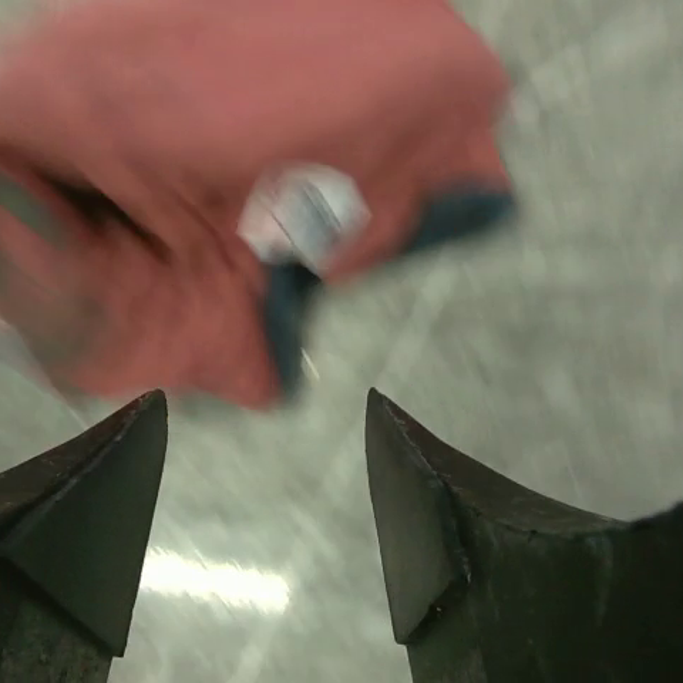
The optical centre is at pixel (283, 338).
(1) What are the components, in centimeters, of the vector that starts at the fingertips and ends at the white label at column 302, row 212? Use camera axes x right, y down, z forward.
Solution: [1.4, -7.9, 11.9]
